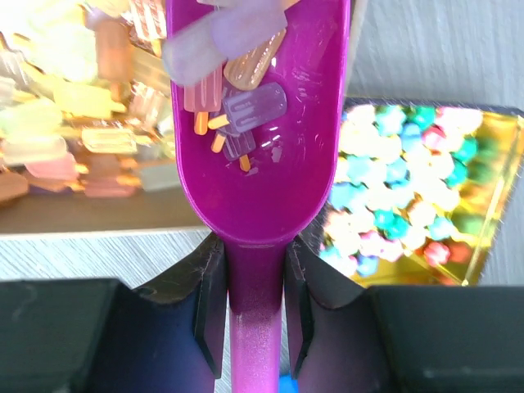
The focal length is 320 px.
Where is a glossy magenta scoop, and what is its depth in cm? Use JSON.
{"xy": [257, 209], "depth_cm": 12.5}
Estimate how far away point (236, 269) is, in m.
0.12
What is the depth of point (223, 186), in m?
0.13
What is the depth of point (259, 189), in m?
0.13
